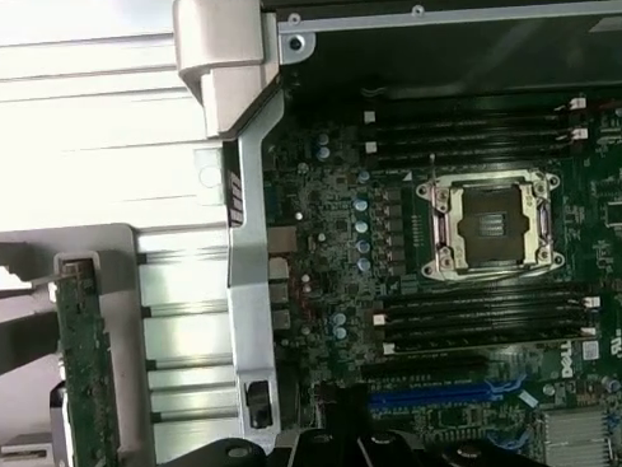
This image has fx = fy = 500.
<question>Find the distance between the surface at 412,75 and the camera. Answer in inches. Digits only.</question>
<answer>12.3</answer>
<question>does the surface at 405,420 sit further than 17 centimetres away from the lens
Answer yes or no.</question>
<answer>Yes</answer>
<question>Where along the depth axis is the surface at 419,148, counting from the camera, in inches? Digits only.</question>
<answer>13.8</answer>
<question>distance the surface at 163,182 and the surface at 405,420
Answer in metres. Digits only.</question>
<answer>0.245</answer>
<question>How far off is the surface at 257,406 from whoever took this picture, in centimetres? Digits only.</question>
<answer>20.1</answer>
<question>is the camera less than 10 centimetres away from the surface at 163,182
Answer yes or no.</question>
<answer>No</answer>
